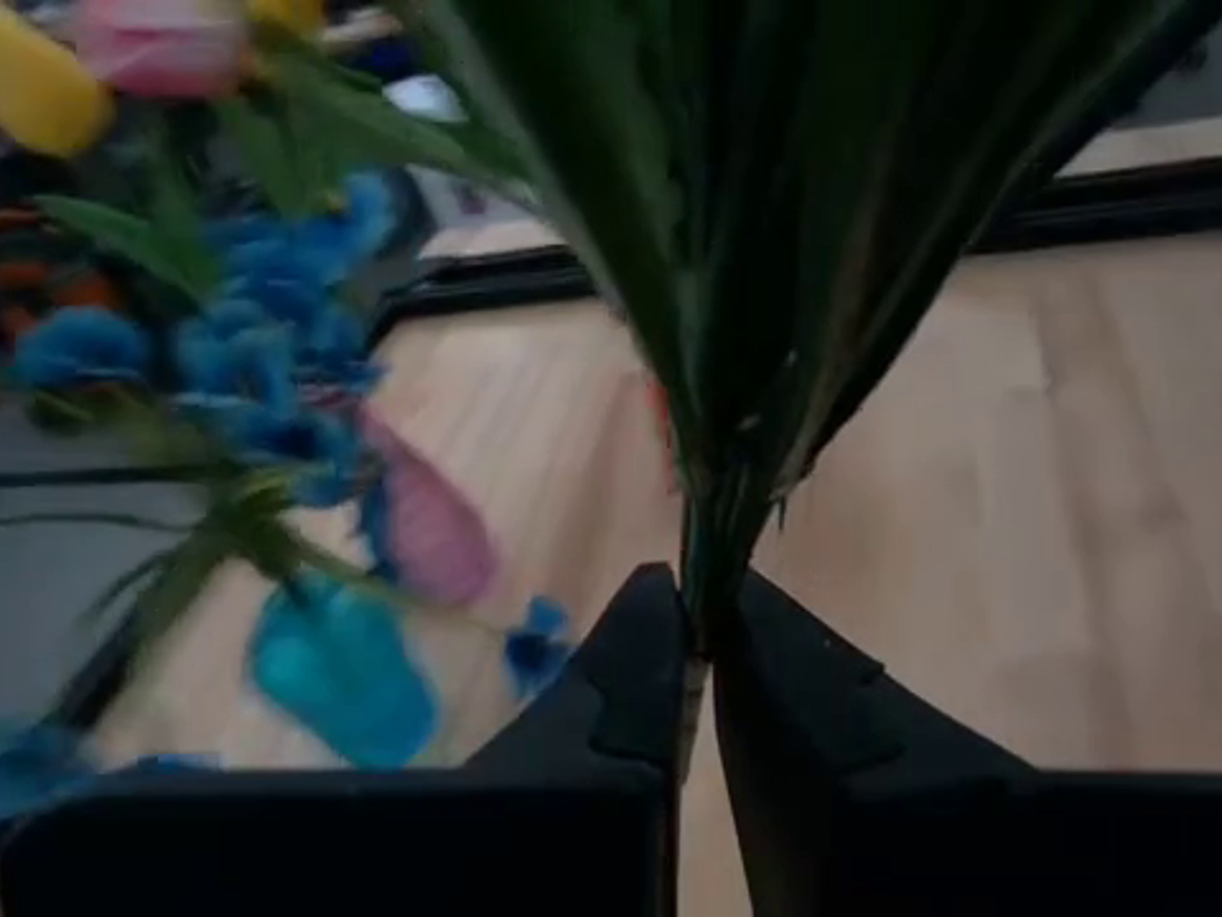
Query: If the teal vase at pixel (334,673) were pushed a little toward the right edge of the frame, would it get farther from the centre?
Result: no
Query: Is it false that the teal vase at pixel (334,673) sits left of the photo's centre?
Result: no
